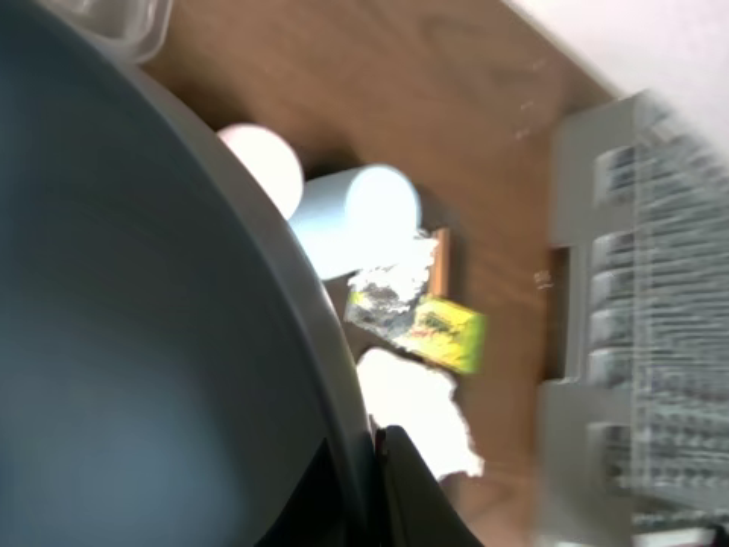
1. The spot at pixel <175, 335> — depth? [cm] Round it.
approx. 12 centimeters
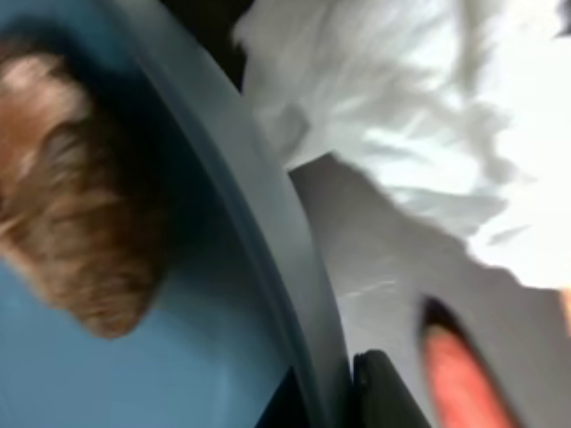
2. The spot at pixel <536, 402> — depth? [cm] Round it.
approx. 18 centimeters
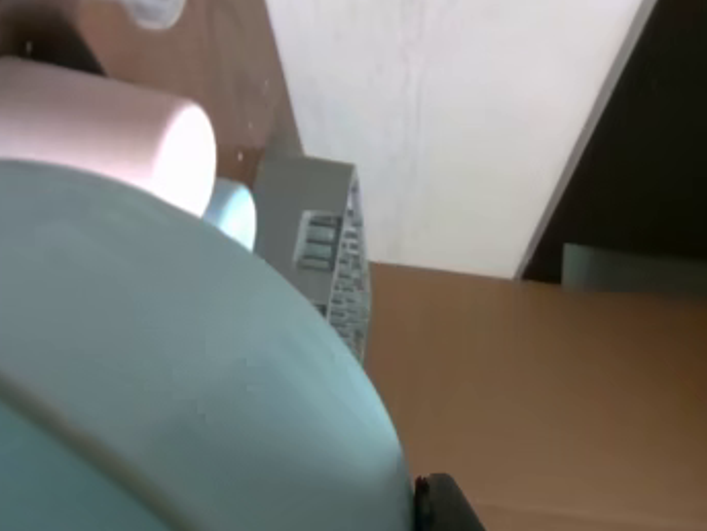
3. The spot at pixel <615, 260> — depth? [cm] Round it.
approx. 125 centimeters
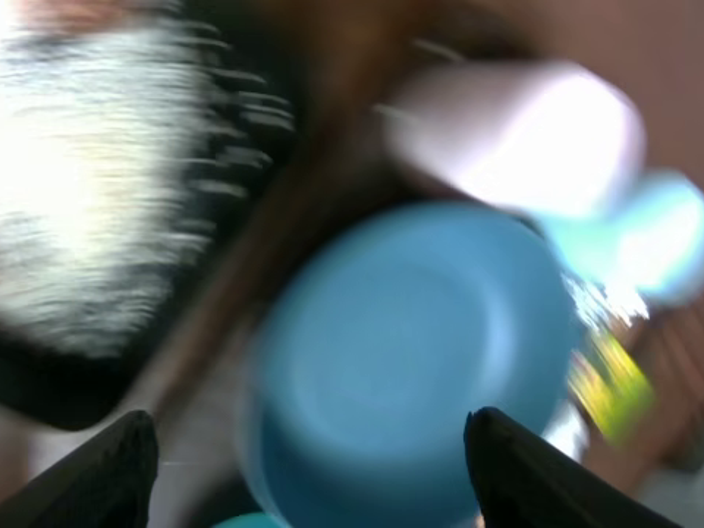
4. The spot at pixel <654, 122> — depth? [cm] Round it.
approx. 35 centimeters
